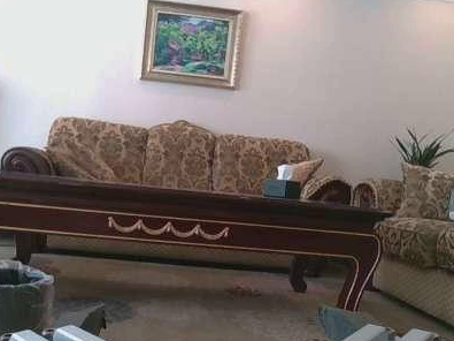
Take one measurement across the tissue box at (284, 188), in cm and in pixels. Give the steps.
Physical size ≈ 17.2 cm
Endpoints: (263, 187), (301, 190)
Size in pixels = √((301 − 263)² + (190 − 187)²) = 38 px
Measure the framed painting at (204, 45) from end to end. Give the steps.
Physical size ≈ 79.1 cm
Endpoints: (145, 39), (240, 49)
Size in pixels = √((240 − 145)² + (49 − 39)²) = 96 px
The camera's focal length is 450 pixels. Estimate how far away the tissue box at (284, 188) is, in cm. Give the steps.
Depth = focal length × physical size / size in pixels = 450 × 17.2 / 38 = 203.7 cm
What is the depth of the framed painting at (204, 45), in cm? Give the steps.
Depth = focal length × physical size / size in pixels = 450 × 79.1 / 96 = 370.8 cm
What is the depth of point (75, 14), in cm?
367.6
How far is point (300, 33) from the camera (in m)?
3.789
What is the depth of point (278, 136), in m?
3.830
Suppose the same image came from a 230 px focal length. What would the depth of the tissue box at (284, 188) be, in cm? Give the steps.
Depth = focal length × physical size / size in pixels = 230 × 17.2 / 38 = 104.1 cm
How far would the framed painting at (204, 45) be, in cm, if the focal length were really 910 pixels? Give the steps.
Depth = focal length × physical size / size in pixels = 910 × 79.1 / 96 = 749.8 cm
